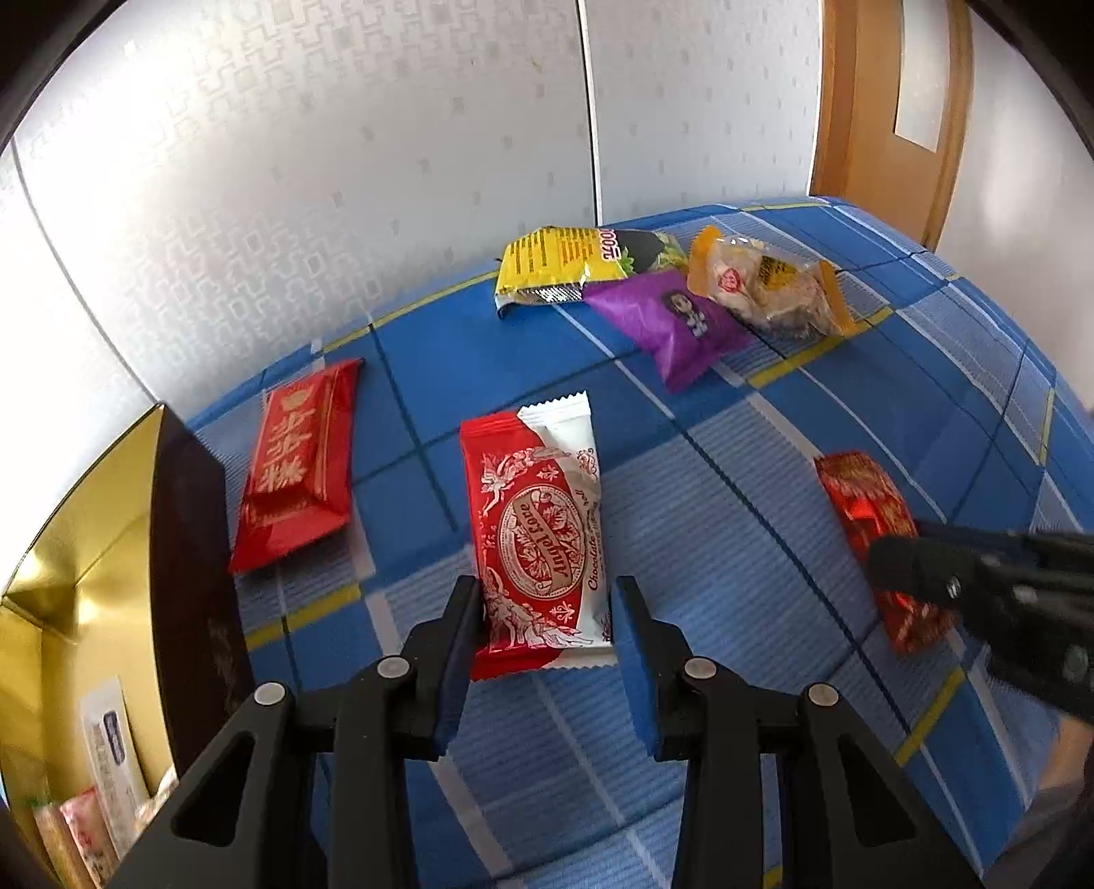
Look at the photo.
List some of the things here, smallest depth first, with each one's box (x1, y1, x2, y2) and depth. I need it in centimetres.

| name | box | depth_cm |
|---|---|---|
| red candy packet | [814, 451, 952, 654] | 11.3 |
| red candy packet | [460, 393, 611, 679] | 12.9 |
| red candy packet | [229, 359, 360, 573] | 15.1 |
| purple candy | [583, 269, 751, 392] | 16.1 |

